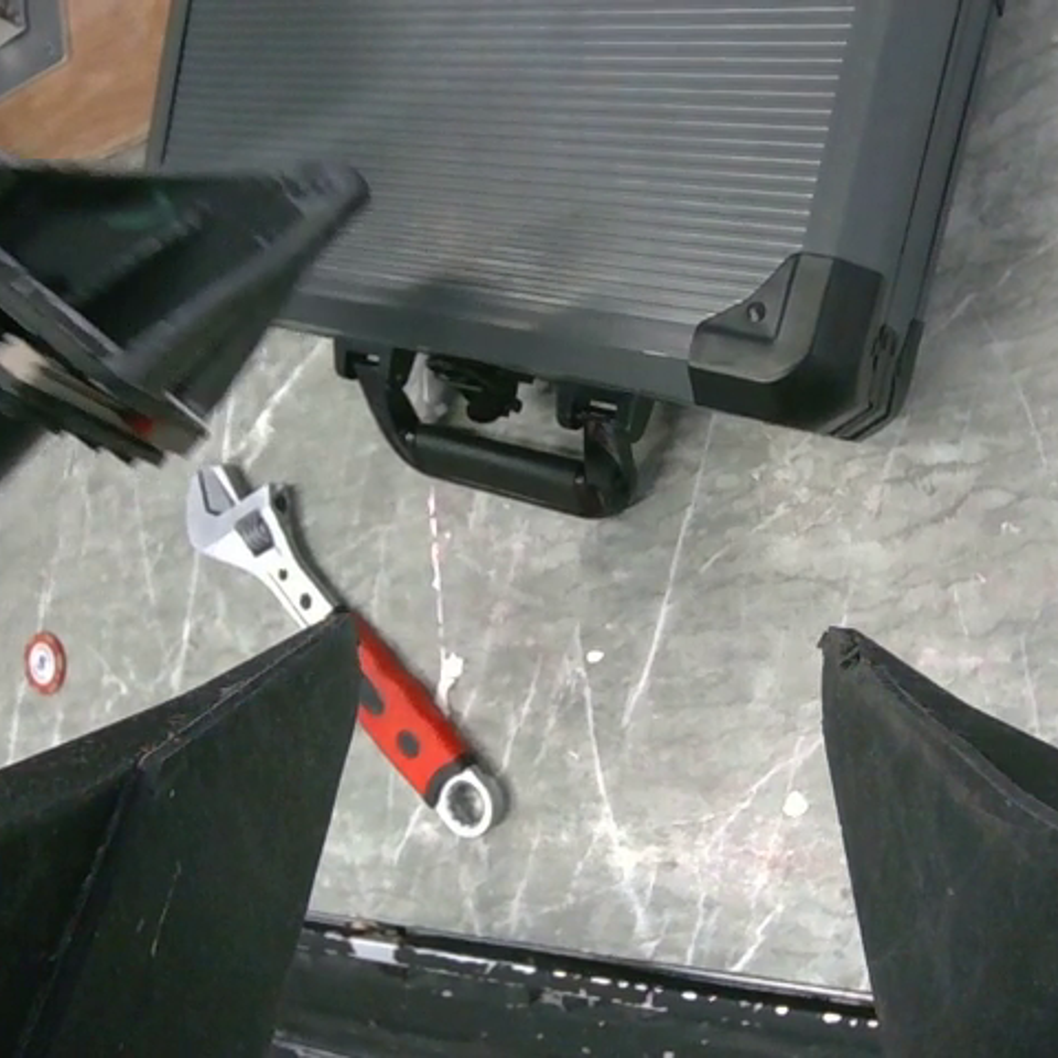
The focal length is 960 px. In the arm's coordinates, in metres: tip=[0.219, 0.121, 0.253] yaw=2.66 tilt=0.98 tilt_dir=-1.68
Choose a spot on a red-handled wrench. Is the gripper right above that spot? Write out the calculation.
Red-handled wrench: at (241, 519)
Going straight down, the gripper lands at: (915, 584)
Gap right in the image ≈ -0.344 m
Gap up in the image ≈ 0.027 m
Image right, in the arm's axes = (cos(yaw), sin(yaw)) = (cos(2.66), sin(2.66)) = (-0.886, 0.463)
Image up, in the arm's axes = (-sin(yaw), cos(yaw)) = (-0.463, -0.886)
Move = gap right · image right + gap up · image up = -0.344 · (-0.886, 0.463) + 0.027 · (-0.463, -0.886) = (0.292, -0.183) m
Goal = tip + move = (0.219, 0.121) + (0.292, -0.183) = (0.511, -0.062) m
Distance to move = √(0.292² + (-0.183)²) = 0.345 m
Lined up (within 0.02 m)? 0.345 ≥ 0.02, so no
